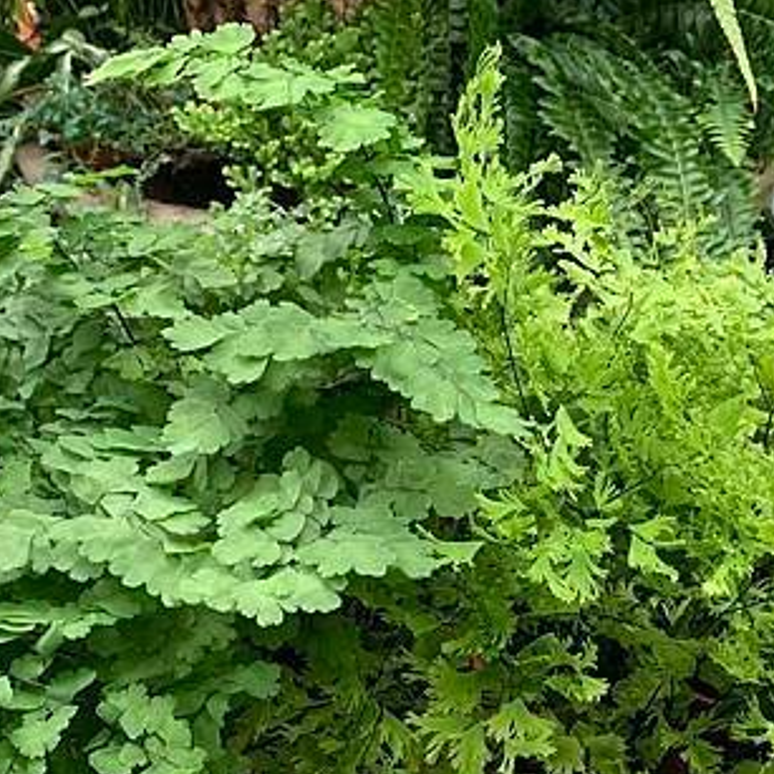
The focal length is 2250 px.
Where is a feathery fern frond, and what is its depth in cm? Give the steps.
Position in the image: (651, 132)
Endpoints: (520, 41), (755, 213)
Apparent size = √((755 - 520)² + (213 - 41)²) = 291 px
Physical size ≈ 13.1 cm
Distance from the camera = focal length · physical size / apparent size = 2250 · 13.1 / 291 = 101.3 cm
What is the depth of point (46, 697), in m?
0.766
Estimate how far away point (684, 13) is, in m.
1.075
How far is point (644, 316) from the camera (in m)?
0.806
